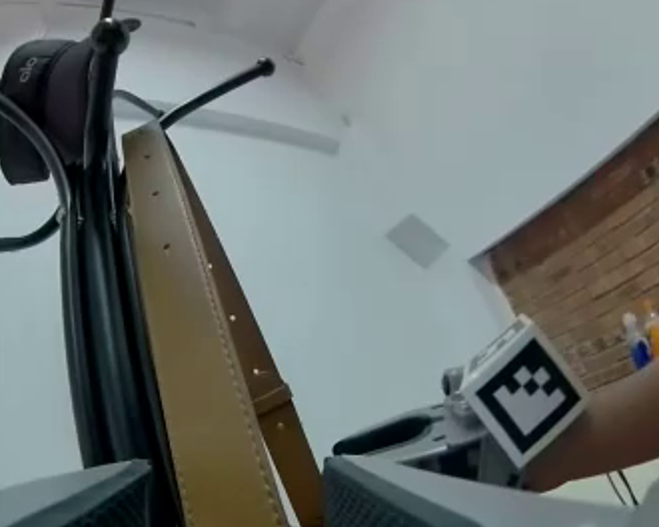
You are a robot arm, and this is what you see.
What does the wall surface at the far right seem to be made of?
Brick
What is the depth value of the rack near <80, 320>?
13.7 centimetres
Which is closest to the camera between point <430, 76> and point <100, 498>?
Point <100, 498>
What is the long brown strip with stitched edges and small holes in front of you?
It is a belt, hanging from one of the arms of the black stand.
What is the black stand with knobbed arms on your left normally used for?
Hanging coats, hats or accessories
